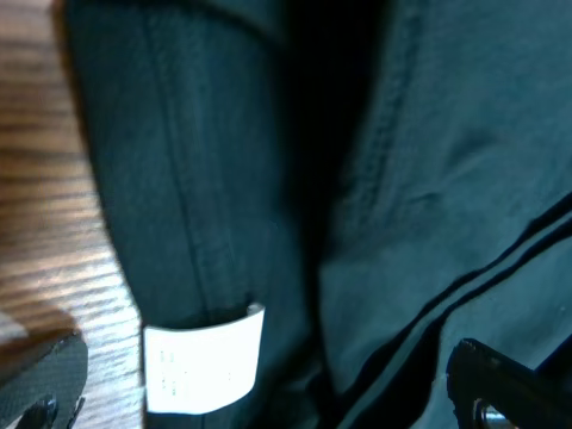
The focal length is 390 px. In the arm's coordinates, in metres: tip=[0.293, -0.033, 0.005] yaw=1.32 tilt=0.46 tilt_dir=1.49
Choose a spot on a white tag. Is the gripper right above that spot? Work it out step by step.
White tag: pixel (201, 361)
Where the gripper would land: (243, 322)
Error right in the image ≈ -0.012 m
Error up in the image ≈ -0.010 m
Image right, in the arm's axes = (cos(yaw), sin(yaw)) = (cos(1.32), sin(1.32)) = (0.248, 0.969)
Image up, in the arm's axes = (-sin(yaw), cos(yaw)) = (-0.969, 0.248)
Move = error right × image right + error up × image up = -0.012 × (0.248, 0.969) + (-0.010) × (-0.969, 0.248) = (0.007, -0.014) m
Target = tip + move = (0.293, -0.033) + (0.007, -0.014) = (0.300, -0.047) m
Length of the move = √(0.007² + (-0.014)²) = 0.016 m
Lined up (within 0.02 m)? 0.016 < 0.02, so yes
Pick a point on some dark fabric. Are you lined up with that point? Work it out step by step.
Dark fabric: pixel (368, 161)
Where the gripper would land: (243, 322)
Error right in the image ≈ 0.030 m
Error up in the image ≈ 0.044 m
Image right, in the arm's axes = (cos(yaw), sin(yaw)) = (cos(1.32), sin(1.32)) = (0.248, 0.969)
Image up, in the arm's axes = (-sin(yaw), cos(yaw)) = (-0.969, 0.248)
Move = error right × image right + error up × image up = 0.030 × (0.248, 0.969) + 0.044 × (-0.969, 0.248) = (-0.035, 0.040) m
Target = tip + move = (0.293, -0.033) + (-0.035, 0.040) = (0.258, 0.007) m
Length of the move = √((-0.035)² + 0.040²) = 0.053 m
Lined up (within 0.02 m)? 0.053 ≥ 0.02, so no
